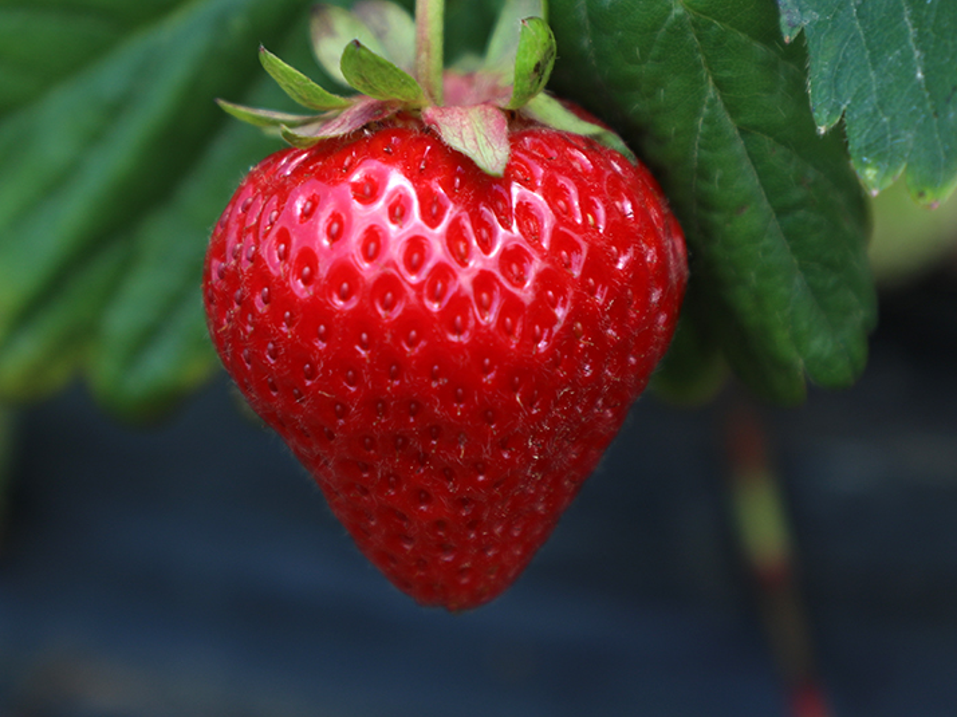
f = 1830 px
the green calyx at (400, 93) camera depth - 13.2 cm
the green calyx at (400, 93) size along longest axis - 3.0 cm
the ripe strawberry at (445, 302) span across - 3.4 cm
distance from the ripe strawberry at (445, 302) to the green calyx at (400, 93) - 1.6 cm
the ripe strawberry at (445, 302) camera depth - 12.8 cm
